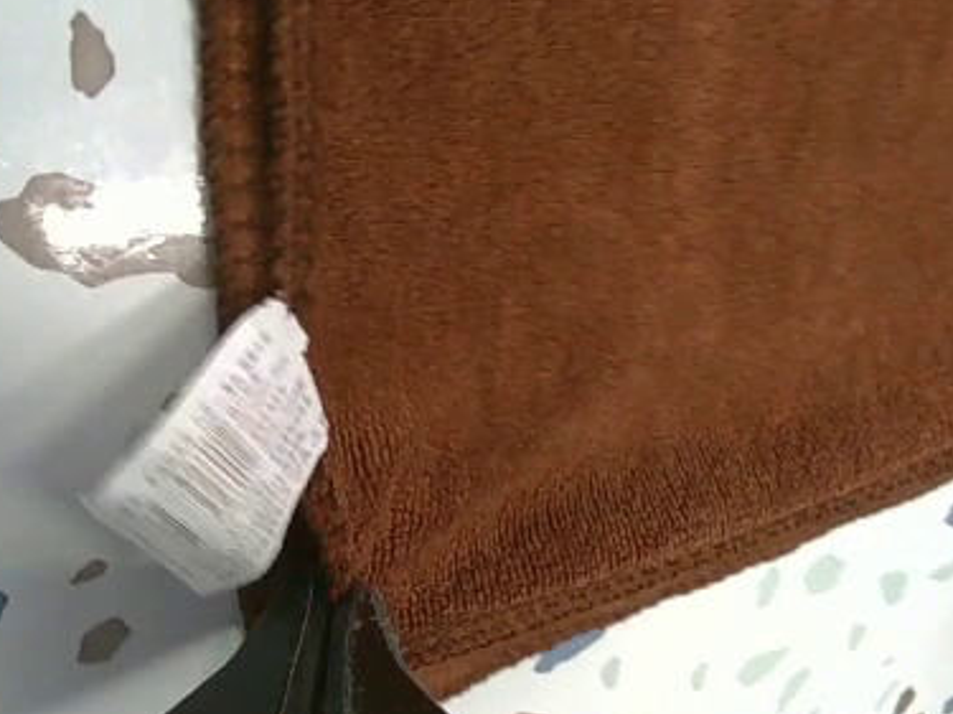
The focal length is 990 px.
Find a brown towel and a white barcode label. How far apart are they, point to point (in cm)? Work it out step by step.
Brown towel: at (700, 174), depth ≈ 15.9 cm
White barcode label: at (207, 489), depth ≈ 13.0 cm
Difference in the image plane ≈ 8.9 cm
Depth difference = 15.9 − 13.0 = 2.9 cm
Distance = √(difference in the image plane² + depth difference²) = √(8.9² + 2.9²) = 9.4 cm
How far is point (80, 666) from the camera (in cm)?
14.3
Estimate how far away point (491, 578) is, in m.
0.17
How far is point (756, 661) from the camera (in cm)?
24.0
